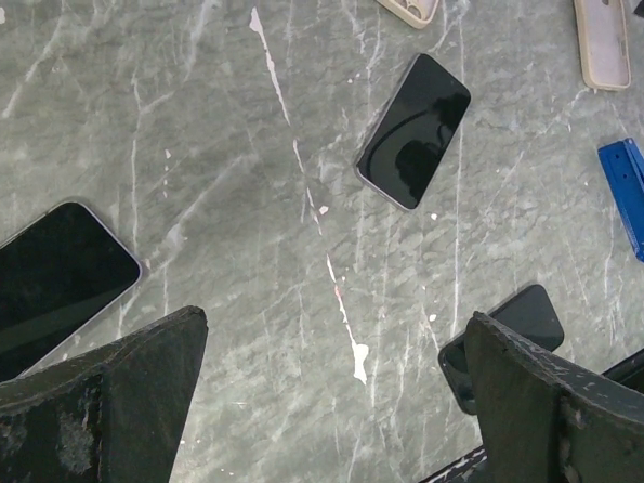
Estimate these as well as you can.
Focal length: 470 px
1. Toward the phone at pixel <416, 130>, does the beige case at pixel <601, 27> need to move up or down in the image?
down
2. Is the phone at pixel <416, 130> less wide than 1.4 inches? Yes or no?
no
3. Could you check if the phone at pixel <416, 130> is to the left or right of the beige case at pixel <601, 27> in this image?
left
